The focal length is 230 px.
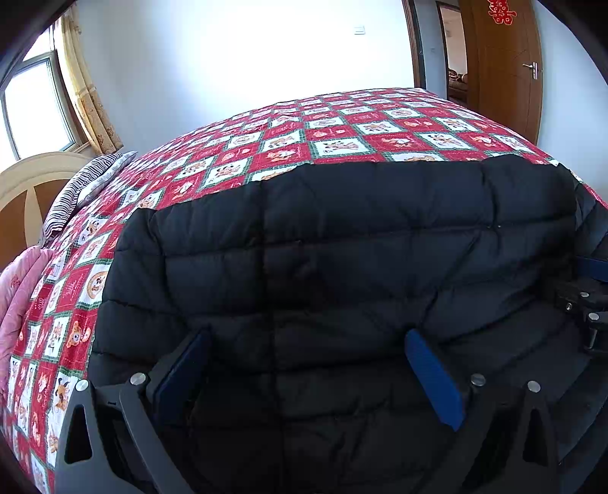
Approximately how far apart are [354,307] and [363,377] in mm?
33

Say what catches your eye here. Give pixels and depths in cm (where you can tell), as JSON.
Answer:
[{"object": "striped pillow", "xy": [71, 193]}, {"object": "black quilted puffer jacket", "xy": [342, 247], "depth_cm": 9.7}, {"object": "curved wooden headboard", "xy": [27, 182]}, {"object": "pink blanket", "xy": [19, 289]}]

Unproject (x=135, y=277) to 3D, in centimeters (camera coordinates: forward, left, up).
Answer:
(10.3, 9.5, -0.9)

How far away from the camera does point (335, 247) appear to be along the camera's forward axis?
97mm

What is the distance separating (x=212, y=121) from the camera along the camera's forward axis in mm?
1483

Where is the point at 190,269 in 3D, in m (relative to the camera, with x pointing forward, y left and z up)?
(0.104, 0.057, -0.005)

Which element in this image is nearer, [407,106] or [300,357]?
[300,357]

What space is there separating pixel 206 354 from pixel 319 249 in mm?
71

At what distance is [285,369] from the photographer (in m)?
0.100

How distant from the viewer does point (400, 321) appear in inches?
3.81

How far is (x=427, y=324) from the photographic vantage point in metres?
0.095

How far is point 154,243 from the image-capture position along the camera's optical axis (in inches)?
4.30

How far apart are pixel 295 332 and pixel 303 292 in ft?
0.061

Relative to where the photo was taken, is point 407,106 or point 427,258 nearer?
point 427,258

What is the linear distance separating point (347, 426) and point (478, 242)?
0.105 m

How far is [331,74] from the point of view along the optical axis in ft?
4.362

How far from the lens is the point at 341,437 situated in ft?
0.258

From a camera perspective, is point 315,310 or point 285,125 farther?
point 285,125
